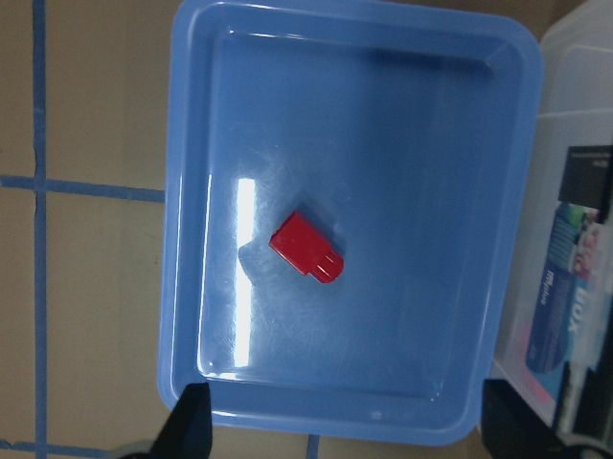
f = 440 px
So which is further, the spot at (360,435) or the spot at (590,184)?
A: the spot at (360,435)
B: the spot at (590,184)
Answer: A: the spot at (360,435)
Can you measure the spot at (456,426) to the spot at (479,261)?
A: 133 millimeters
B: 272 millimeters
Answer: A: 133 millimeters
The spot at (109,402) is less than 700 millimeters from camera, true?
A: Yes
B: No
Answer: A: Yes
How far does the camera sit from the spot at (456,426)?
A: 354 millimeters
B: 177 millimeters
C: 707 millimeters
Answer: A: 354 millimeters
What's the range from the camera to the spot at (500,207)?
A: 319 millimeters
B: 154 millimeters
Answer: A: 319 millimeters
